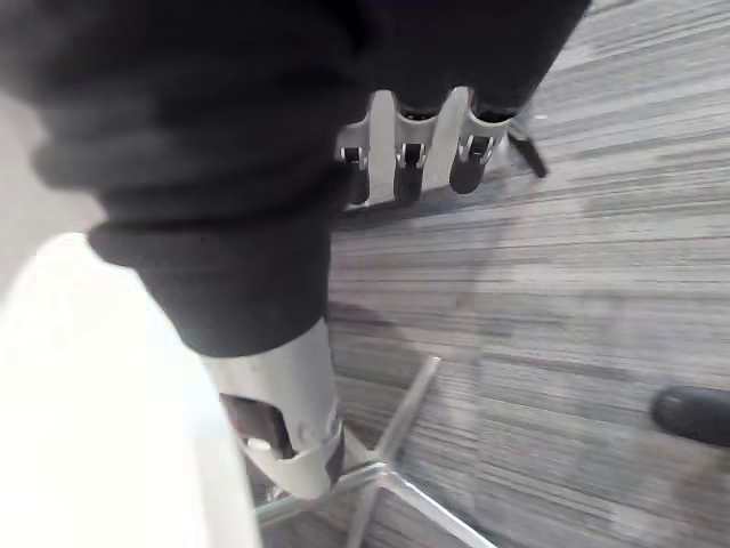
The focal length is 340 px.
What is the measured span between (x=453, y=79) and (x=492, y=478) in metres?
0.637

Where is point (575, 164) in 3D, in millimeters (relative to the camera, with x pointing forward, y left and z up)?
(579, -369, 204)

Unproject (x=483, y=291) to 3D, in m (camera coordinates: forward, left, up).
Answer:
(0.630, -0.233, -0.010)

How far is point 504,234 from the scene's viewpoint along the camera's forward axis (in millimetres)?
627

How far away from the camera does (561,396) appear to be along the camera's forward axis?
525mm

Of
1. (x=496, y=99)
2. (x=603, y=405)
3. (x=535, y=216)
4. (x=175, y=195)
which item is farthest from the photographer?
(x=535, y=216)

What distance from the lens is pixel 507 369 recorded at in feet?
1.898

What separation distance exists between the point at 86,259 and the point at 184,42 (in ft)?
0.823

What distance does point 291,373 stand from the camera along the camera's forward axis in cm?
6.5

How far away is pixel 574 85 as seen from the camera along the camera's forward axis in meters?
0.607

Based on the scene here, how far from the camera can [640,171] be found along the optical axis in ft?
1.714

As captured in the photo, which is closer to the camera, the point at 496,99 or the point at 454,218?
the point at 496,99

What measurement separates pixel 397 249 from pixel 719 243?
1.647 feet

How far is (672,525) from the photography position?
42.2 centimetres

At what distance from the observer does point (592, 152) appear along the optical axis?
56.8 centimetres

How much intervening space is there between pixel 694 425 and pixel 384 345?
18.71 inches

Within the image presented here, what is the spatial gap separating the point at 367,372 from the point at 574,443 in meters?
0.377

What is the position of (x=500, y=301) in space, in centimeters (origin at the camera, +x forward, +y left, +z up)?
(60.9, -25.5, -2.7)

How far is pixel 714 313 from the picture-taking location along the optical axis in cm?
44.0

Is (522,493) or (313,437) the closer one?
(313,437)

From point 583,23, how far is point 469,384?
0.683m

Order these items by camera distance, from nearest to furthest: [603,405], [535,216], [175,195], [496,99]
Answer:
[175,195], [496,99], [603,405], [535,216]

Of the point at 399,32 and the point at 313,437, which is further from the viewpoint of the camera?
the point at 313,437
